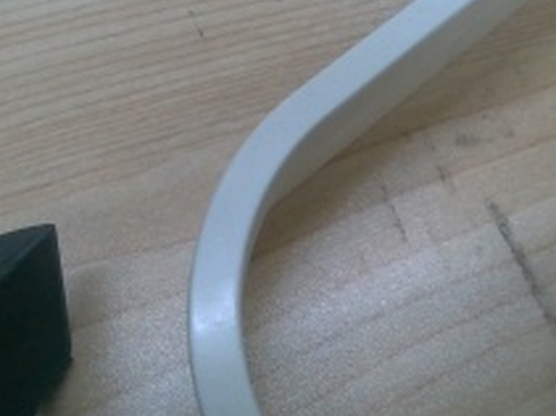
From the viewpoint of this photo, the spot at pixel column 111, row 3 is 0.127 m away.
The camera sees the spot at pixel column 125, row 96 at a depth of 0.118 m.
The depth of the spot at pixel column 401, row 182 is 0.111 m.
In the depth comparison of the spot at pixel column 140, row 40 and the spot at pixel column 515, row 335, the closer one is the spot at pixel column 515, row 335.
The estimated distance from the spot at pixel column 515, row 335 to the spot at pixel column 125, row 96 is 0.088 m.
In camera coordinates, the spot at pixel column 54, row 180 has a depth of 0.110 m.
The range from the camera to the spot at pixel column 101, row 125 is 0.115 m.
